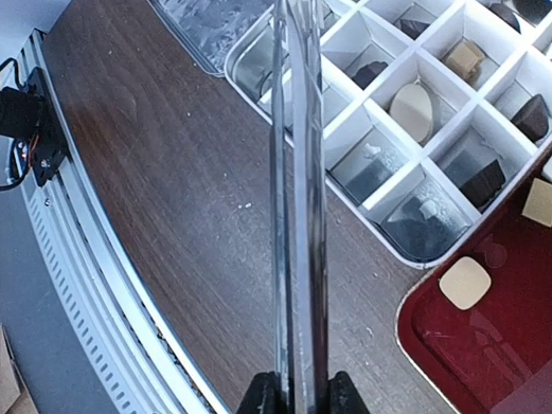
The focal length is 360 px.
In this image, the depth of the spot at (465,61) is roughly 7.2 inches.
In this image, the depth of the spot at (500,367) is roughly 7.1 inches.
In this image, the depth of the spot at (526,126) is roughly 6.4 inches.
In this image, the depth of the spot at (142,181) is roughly 12.5 inches.
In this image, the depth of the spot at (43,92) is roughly 16.1 inches.
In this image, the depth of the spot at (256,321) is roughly 10.1 inches.
